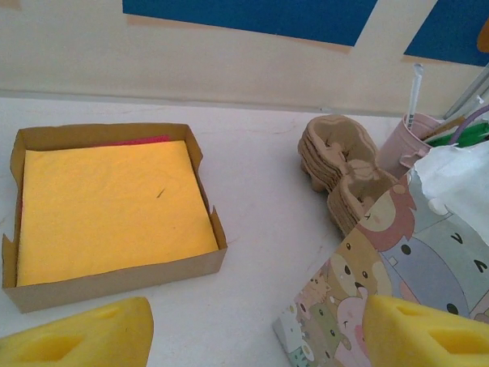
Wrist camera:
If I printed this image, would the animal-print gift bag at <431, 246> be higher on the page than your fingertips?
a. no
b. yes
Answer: b.
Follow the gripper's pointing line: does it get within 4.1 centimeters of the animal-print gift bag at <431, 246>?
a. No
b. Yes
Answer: a.
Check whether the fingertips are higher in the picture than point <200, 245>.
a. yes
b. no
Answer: b.
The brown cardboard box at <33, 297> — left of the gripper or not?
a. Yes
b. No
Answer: a.
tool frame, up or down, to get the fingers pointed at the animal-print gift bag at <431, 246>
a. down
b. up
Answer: a.
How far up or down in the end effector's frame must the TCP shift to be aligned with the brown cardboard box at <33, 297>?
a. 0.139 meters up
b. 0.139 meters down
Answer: b.
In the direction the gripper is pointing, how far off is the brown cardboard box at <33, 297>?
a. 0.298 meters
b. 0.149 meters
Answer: b.
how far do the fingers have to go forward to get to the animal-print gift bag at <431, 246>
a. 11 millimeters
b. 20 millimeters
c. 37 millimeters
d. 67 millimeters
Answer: d.
